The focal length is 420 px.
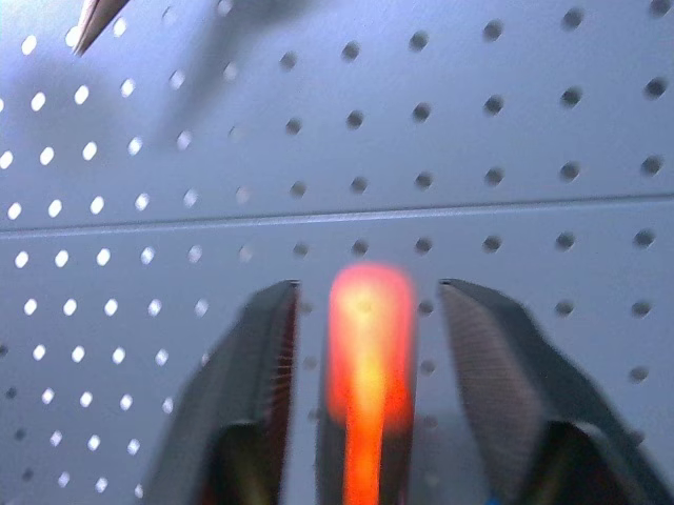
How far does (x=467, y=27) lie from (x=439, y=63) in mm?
15

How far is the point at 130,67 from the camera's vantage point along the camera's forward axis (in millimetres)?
165

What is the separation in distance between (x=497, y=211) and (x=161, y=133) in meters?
0.132

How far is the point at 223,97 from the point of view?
160mm

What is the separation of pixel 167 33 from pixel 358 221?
106 mm

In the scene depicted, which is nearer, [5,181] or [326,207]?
[326,207]

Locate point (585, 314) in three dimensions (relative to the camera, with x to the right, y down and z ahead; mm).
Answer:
(86, 21, 143)

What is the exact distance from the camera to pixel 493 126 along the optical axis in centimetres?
14.6

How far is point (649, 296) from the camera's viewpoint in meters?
0.139

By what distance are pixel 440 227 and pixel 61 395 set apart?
6.88 inches

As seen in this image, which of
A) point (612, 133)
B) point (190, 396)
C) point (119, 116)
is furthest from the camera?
point (119, 116)

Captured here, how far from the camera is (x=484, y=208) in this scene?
0.486 feet

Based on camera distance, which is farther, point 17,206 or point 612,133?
point 17,206

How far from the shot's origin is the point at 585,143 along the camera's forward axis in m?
0.141

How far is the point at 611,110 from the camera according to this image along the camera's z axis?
0.456 ft

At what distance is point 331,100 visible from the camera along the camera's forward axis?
0.507ft

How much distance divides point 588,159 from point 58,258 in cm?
21.0

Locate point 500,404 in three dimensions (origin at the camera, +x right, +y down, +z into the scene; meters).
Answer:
(0.027, 0.025, 0.069)

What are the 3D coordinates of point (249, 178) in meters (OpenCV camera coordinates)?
(-0.034, -0.030, 0.161)

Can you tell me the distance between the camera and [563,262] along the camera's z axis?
143 millimetres

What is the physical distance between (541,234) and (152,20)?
0.555 feet

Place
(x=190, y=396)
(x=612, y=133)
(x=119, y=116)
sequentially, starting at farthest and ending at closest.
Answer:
1. (x=119, y=116)
2. (x=612, y=133)
3. (x=190, y=396)

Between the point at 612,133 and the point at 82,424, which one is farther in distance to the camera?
the point at 82,424
